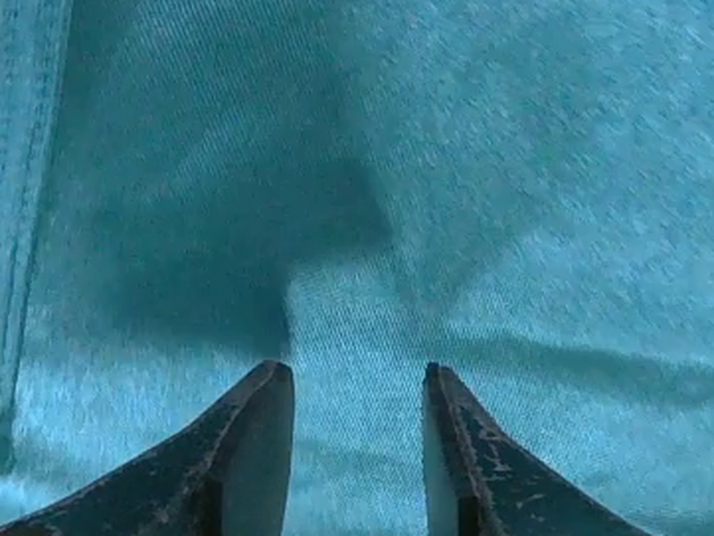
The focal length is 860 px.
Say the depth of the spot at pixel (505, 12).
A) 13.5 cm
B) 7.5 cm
A
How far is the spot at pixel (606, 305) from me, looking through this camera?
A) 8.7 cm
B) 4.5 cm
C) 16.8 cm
C
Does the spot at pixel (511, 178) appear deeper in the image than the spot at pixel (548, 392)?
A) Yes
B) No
B
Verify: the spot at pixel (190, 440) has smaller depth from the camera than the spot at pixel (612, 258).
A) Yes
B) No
A
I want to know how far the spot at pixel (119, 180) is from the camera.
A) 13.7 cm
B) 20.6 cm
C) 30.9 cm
A
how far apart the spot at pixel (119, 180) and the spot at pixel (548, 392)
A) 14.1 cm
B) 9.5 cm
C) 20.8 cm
B
